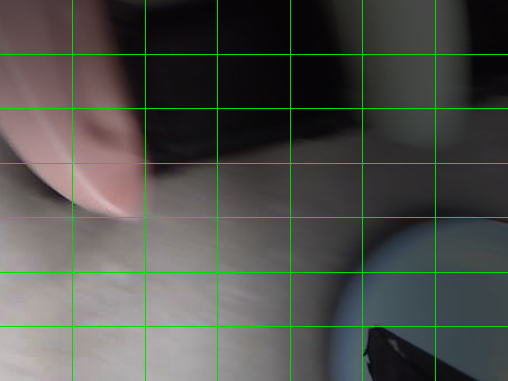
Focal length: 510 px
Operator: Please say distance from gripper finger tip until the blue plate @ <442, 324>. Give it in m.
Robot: 0.277
